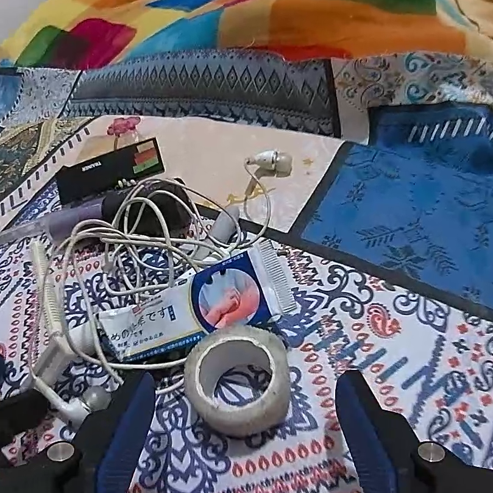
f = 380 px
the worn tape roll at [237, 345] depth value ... 14cm
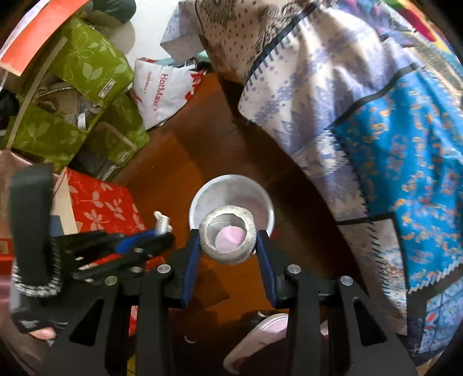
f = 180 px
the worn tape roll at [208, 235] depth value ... 11cm
